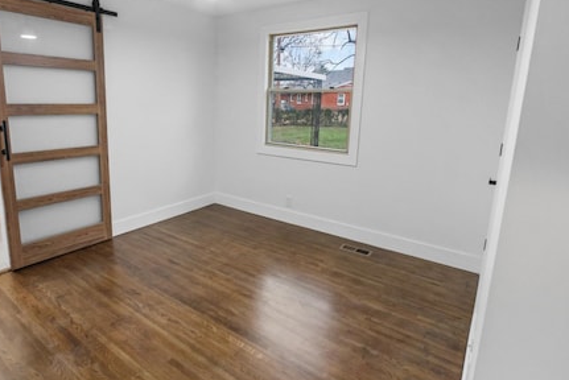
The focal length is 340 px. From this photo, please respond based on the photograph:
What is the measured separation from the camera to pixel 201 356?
82.7 inches

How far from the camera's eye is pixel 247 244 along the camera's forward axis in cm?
374

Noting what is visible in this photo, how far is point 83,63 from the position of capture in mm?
2989

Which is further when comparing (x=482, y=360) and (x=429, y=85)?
(x=429, y=85)

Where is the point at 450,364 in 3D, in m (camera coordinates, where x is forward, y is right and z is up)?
(2.31, 0.97, -1.04)

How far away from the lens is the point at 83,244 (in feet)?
10.9

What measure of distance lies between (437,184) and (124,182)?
130 inches

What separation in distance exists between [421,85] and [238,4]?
223 cm

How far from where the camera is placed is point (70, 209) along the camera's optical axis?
3.22m

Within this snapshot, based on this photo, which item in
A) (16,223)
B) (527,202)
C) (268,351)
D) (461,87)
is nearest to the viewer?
(527,202)

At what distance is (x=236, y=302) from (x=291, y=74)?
2804 mm

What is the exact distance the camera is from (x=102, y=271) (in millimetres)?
2931

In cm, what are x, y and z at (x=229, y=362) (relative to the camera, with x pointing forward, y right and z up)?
(209, -35, -103)

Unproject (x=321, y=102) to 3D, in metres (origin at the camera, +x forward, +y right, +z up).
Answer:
(4.05, 0.40, 1.05)

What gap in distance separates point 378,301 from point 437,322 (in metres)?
0.41

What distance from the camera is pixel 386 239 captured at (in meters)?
3.89

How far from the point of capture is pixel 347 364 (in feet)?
7.22

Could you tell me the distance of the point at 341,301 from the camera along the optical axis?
112 inches

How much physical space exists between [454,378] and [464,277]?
1.39m

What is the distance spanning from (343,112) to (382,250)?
1549 mm

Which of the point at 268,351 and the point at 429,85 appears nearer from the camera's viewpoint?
the point at 268,351

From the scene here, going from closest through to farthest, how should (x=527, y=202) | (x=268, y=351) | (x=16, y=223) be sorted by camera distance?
(x=527, y=202) → (x=268, y=351) → (x=16, y=223)
